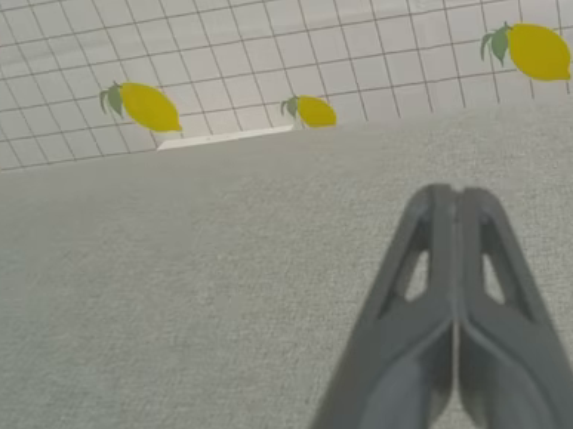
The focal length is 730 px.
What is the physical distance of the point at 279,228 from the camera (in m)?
0.404

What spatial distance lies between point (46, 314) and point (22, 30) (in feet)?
2.828

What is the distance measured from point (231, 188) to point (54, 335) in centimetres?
13.5

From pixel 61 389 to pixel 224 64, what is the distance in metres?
0.795

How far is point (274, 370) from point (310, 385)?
19 mm

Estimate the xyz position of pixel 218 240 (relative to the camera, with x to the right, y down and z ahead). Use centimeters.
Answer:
(-3.4, 1.3, 41.2)

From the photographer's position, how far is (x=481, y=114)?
465 mm

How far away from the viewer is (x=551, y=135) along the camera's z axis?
41.0 centimetres

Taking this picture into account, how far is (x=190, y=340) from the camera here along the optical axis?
34.5cm

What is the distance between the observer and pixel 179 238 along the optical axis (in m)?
0.429

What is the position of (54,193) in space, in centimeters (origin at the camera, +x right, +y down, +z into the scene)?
(-15.6, -1.6, 54.5)

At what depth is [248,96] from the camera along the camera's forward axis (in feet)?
3.632

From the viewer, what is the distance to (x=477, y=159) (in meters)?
0.407

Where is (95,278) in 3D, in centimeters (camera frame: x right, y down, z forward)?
(-9.8, 3.3, 41.9)

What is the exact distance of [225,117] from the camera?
113.7cm

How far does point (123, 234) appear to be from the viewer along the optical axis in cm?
45.3
